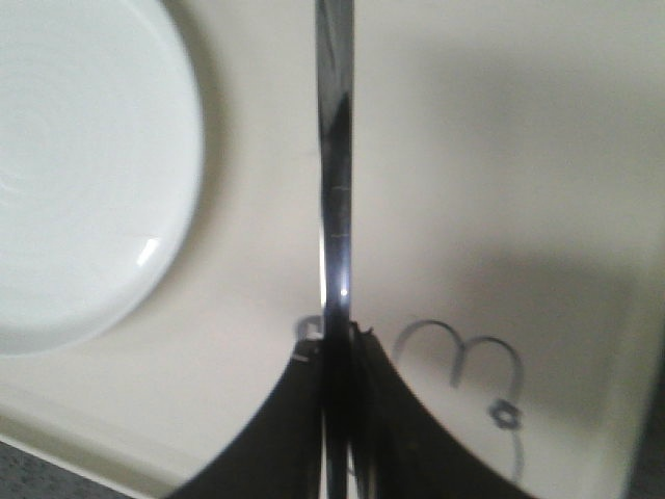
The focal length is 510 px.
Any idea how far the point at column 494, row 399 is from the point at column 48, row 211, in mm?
About 203 mm
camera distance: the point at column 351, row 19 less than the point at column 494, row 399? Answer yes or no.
Yes
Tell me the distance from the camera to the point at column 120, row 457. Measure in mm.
About 225 mm
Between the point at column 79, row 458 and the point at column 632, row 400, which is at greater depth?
The point at column 79, row 458
